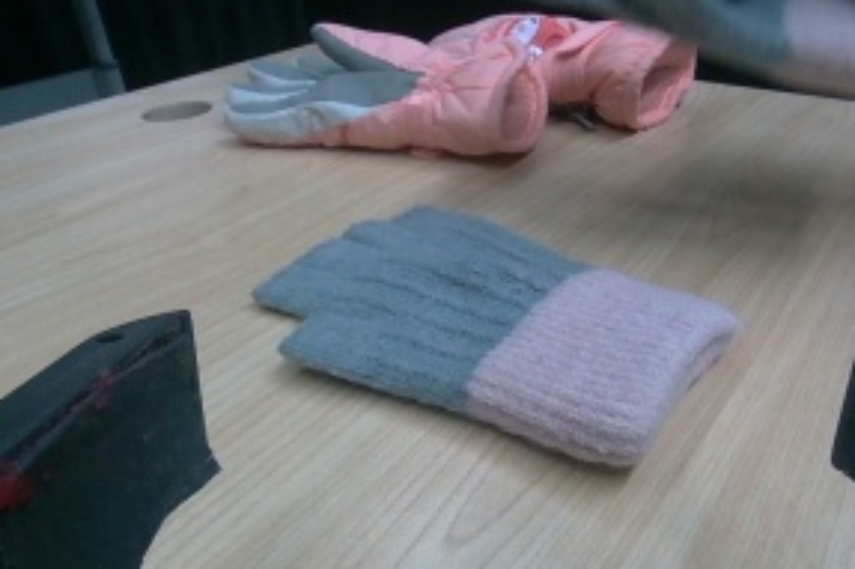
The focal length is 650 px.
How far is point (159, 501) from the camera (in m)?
0.083
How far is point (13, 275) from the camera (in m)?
0.274
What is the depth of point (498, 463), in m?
0.176
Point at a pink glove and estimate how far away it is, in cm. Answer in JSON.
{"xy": [615, 67], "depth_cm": 36.7}
